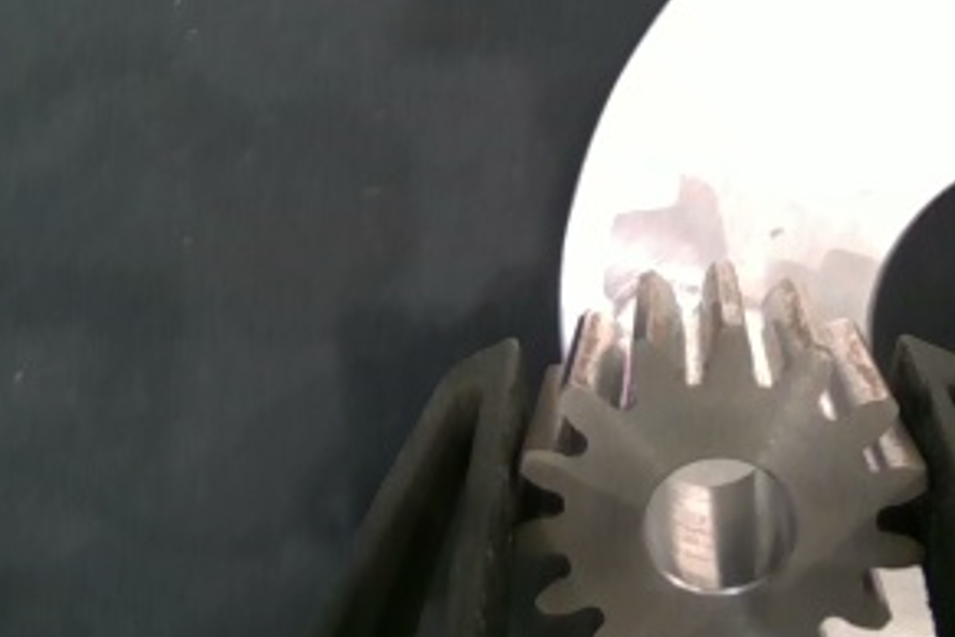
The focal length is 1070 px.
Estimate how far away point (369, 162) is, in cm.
15.7
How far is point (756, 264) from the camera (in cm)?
15.0
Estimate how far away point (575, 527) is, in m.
0.106
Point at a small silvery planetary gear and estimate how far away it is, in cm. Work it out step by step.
Position in the image: (740, 556)
Edge pixels: (526, 470), (923, 487)
Size in the image = √((923 - 526)² + (487 - 470)²) = 397 px
Actual size ≈ 3.8 cm
Distance from the camera = focal length × actual size / size in the image = 1070 × 3.8 / 397 = 10.2 cm
